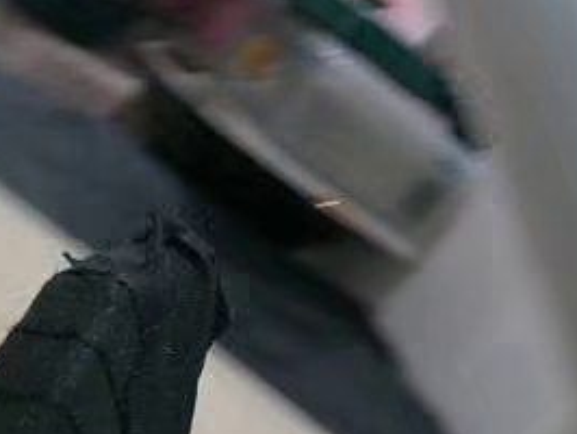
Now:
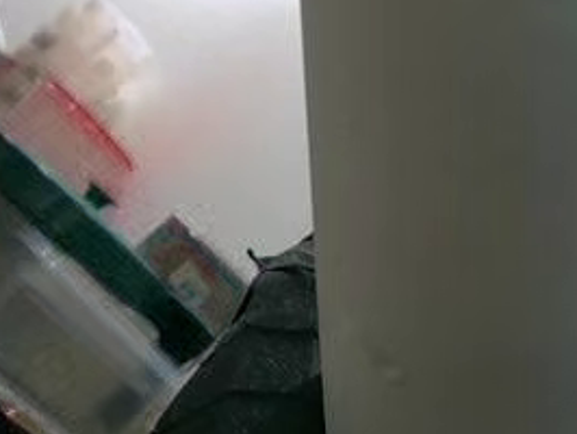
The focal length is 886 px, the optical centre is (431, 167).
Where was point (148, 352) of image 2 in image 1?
[441, 142]
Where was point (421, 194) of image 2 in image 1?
moved
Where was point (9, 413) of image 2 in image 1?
[327, 210]
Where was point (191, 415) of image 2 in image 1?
on the gripper
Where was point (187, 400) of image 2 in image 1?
on the gripper
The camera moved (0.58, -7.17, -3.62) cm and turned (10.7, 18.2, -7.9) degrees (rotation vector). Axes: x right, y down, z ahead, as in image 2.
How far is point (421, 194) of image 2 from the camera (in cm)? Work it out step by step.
In image 1: it moved, so can't triangulate
Depth ≈ 5.5 cm
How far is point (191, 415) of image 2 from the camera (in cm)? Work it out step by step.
In image 1: it moves with the camera, so can't triangulate
Depth ≈ 6.6 cm
